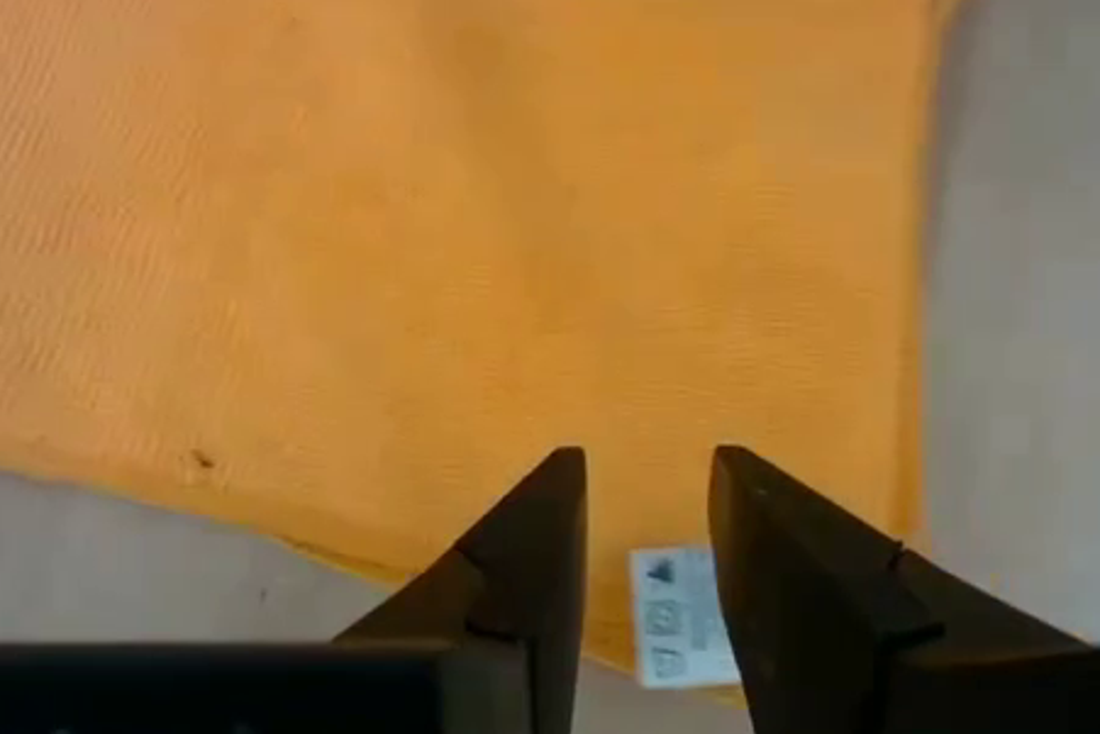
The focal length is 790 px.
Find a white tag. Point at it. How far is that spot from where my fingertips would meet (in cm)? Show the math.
Where the fingertips would meet: at (641, 494), depth: about 11.0 cm
White tag: at (676, 620), depth: about 14.6 cm
Ahead = object depth - fingertip depth = 14.6 - 11.0 = 3.6 cm
Right of the fingertips: about 1.0 cm
Down from the fingertips: about 3.0 cm
Distance = sqrt(ahead^2 + right^2 + down^2) = sqrt(3.6^2 + 1.0^2 + 3.0^2) = 4.8 cm
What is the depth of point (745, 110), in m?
0.17
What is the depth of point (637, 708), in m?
0.15
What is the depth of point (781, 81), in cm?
17.7
